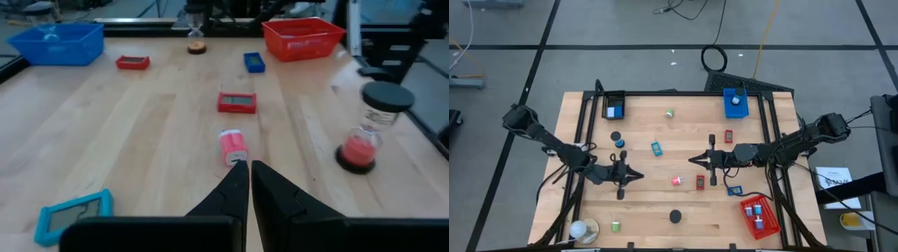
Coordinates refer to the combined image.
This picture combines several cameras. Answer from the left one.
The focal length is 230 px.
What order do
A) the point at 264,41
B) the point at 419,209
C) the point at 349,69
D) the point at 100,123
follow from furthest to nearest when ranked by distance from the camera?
the point at 264,41 → the point at 349,69 → the point at 100,123 → the point at 419,209

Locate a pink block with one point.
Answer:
[233, 147]

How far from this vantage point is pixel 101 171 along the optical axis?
0.27 metres

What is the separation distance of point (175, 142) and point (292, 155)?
0.513 feet

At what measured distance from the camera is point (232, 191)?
0.238 feet

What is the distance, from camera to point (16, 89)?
0.42 m

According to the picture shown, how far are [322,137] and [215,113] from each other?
16.3cm

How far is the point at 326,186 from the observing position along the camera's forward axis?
0.842 ft

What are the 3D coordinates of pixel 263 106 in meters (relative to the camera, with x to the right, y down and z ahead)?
(0.061, -0.037, 0.373)

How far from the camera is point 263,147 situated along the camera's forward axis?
0.30 metres

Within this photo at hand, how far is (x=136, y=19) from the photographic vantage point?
71.8 centimetres

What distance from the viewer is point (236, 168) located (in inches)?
3.77

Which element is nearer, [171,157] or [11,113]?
[171,157]

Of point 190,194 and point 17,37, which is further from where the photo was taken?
point 17,37

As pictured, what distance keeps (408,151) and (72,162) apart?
43.4 cm

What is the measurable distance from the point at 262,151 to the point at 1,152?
34.6 cm

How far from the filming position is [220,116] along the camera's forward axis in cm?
35.3

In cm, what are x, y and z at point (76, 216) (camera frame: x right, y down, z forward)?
(-14.6, 8.6, 21.8)
